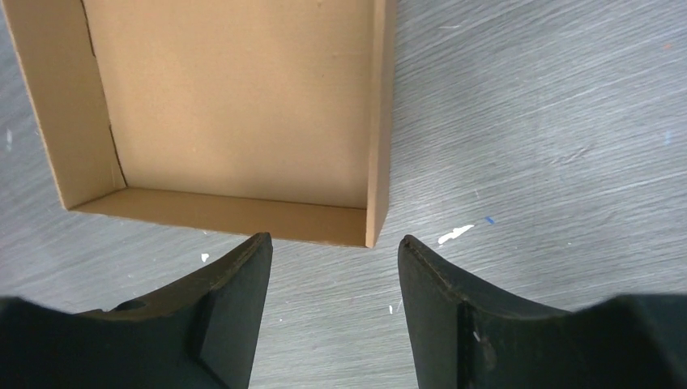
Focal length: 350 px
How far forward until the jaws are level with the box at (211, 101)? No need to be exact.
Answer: 16 centimeters
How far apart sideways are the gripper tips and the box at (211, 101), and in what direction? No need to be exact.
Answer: 10 centimeters left
